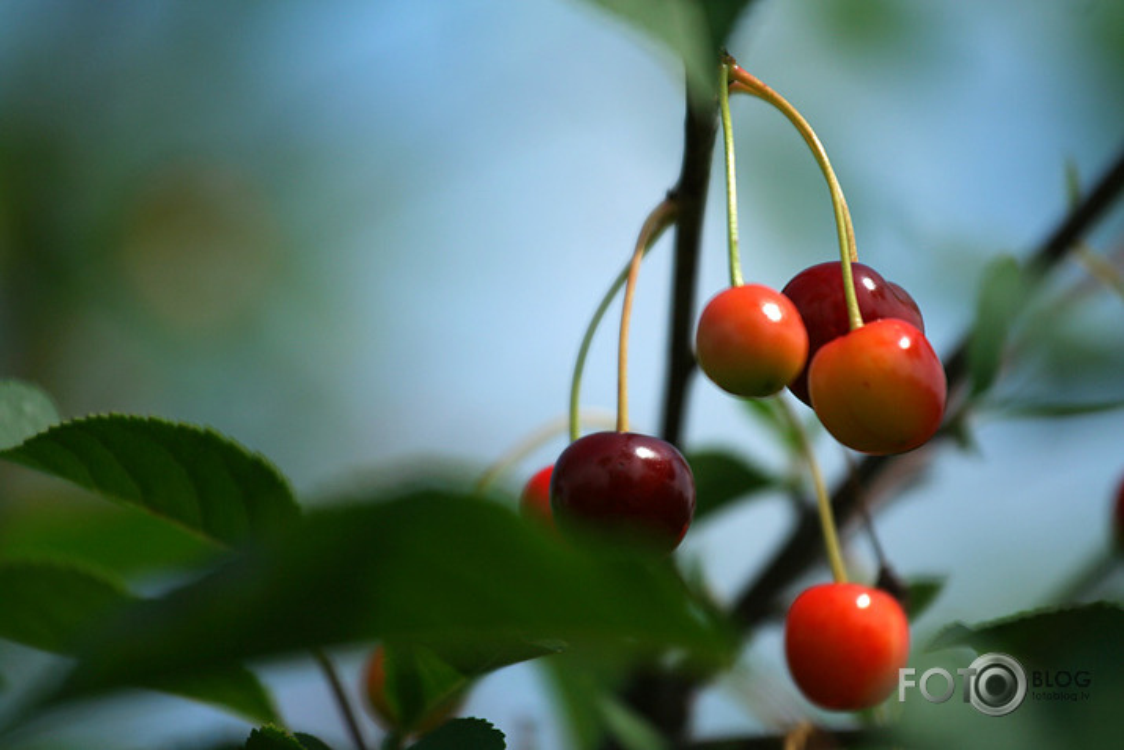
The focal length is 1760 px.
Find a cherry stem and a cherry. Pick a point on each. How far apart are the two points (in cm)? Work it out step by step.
Cherry stem: at (829, 173), depth ≈ 26.0 cm
Cherry: at (624, 488), depth ≈ 24.8 cm
Offset across the image ≈ 5.5 cm
Depth offset = 26.0 - 24.8 = 1.2 cm
Straight-line distance = √(offset across the image² + depth offset²) = √(5.5² + 1.2²) = 5.6 cm
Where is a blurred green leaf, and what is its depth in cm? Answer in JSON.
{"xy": [401, 593], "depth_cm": 17.8}
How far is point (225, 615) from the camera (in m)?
0.172
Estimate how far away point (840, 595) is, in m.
0.285
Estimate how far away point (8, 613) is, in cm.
26.3
